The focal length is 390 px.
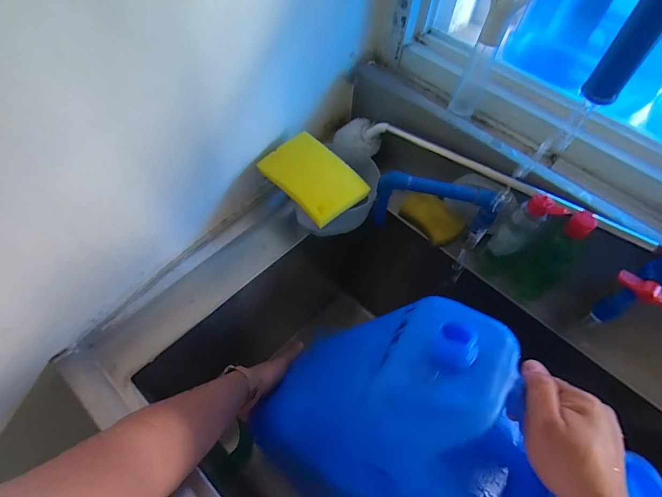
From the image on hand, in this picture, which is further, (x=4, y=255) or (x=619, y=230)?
(x=619, y=230)

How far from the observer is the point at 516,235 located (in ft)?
1.83

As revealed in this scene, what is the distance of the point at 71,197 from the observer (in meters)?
0.40

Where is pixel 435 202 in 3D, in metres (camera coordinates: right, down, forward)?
(0.174, -0.078, 0.649)

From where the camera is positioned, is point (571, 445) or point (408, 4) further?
point (408, 4)

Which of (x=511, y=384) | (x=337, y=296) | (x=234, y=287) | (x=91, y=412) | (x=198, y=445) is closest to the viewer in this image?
(x=511, y=384)

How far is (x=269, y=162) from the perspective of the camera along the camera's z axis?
597 mm

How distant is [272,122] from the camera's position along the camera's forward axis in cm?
58.1

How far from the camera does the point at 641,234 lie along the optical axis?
0.48 meters

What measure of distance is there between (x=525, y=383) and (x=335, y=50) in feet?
1.76

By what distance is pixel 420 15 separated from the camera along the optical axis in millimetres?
633

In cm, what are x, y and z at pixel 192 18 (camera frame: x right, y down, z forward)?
(-14.0, -23.1, 39.0)

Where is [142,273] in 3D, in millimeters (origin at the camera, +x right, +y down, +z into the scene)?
(-266, 35, 545)

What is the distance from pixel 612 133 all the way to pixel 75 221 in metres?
0.72

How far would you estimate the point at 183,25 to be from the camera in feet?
1.27

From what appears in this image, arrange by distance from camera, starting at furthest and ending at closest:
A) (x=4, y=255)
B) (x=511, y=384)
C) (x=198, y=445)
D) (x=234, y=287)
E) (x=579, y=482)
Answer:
(x=234, y=287) > (x=198, y=445) > (x=4, y=255) > (x=511, y=384) > (x=579, y=482)

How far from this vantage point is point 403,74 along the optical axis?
0.70m

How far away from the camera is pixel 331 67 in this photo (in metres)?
0.63

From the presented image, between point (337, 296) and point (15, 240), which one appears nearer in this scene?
point (15, 240)

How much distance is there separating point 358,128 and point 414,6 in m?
0.20

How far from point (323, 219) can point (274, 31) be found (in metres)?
0.24

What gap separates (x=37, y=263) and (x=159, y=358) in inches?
7.49

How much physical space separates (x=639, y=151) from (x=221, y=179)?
60.6 centimetres
